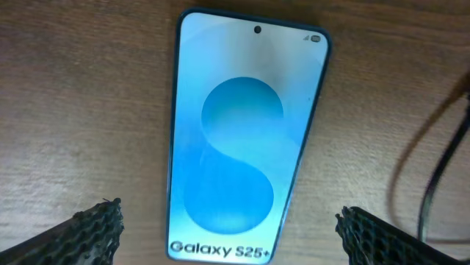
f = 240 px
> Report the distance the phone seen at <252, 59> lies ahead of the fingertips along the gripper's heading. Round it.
0.05 meters
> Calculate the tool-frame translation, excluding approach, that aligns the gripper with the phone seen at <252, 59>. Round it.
right: 0.01 meters, then up: 0.05 meters
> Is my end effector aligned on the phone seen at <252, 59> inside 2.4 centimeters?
no
